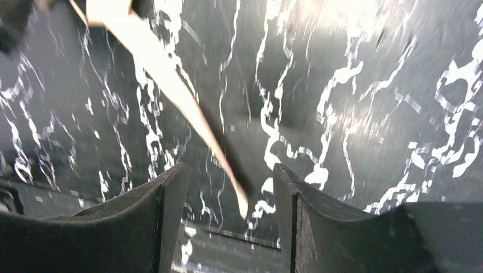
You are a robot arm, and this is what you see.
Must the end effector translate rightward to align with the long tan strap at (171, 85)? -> No.
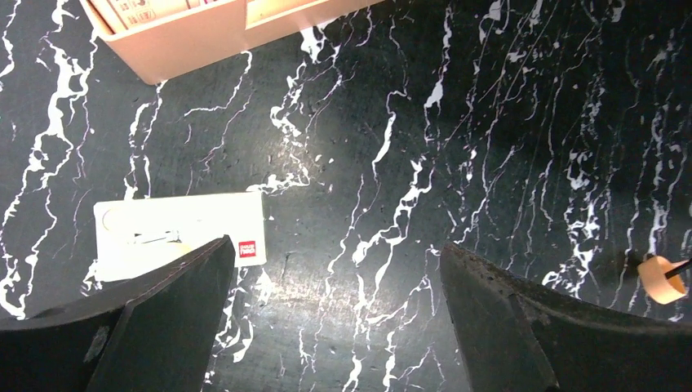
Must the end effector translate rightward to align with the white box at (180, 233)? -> No.
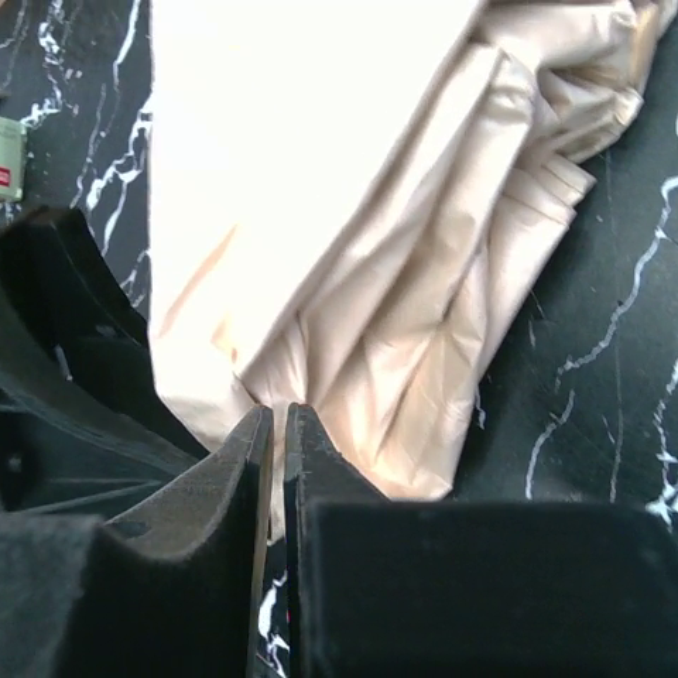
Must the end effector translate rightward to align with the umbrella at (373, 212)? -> Yes.
